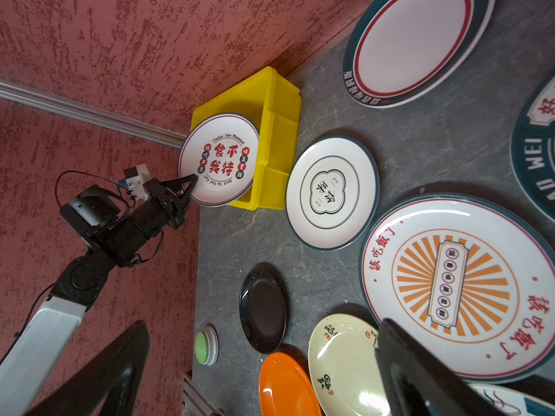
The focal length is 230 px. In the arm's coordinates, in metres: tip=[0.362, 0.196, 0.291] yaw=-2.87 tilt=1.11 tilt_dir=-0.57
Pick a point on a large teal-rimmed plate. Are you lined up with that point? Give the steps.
Large teal-rimmed plate: pixel (463, 273)
Spot straight below the gripper: (457, 293)
Gap right in the image: about 0.009 m
Gap up in the image: about 0.019 m
Image right, in the arm's axes = (cos(yaw), sin(yaw)) = (cos(-2.87), sin(-2.87)) = (-0.963, -0.268)
Image up, in the arm's axes = (-sin(yaw), cos(yaw)) = (0.268, -0.963)
Move = gap right * image right + gap up * image up = 0.009 * (-0.963, -0.268) + 0.019 * (0.268, -0.963) = (-0.004, -0.021) m
New position = tip + move = (0.362, 0.196) + (-0.004, -0.021) = (0.358, 0.175) m
Distance to move = sqrt((-0.004)^2 + (-0.021)^2) = 0.021 m
Lined up (within 0.02 m)? 0.021 >= 0.02, so no
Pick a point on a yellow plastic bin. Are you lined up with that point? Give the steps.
Yellow plastic bin: pixel (273, 91)
Spot straight below the gripper: (457, 293)
Gap right in the image: about -0.181 m
Gap up in the image: about 0.312 m
Image right, in the arm's axes = (cos(yaw), sin(yaw)) = (cos(-2.87), sin(-2.87)) = (-0.963, -0.268)
Image up, in the arm's axes = (-sin(yaw), cos(yaw)) = (0.268, -0.963)
Move = gap right * image right + gap up * image up = -0.181 * (-0.963, -0.268) + 0.312 * (0.268, -0.963) = (0.258, -0.252) m
New position = tip + move = (0.362, 0.196) + (0.258, -0.252) = (0.620, -0.056) m
Distance to move = sqrt(0.258^2 + (-0.252)^2) = 0.361 m
Lined up (within 0.02 m)? 0.361 >= 0.02, so no
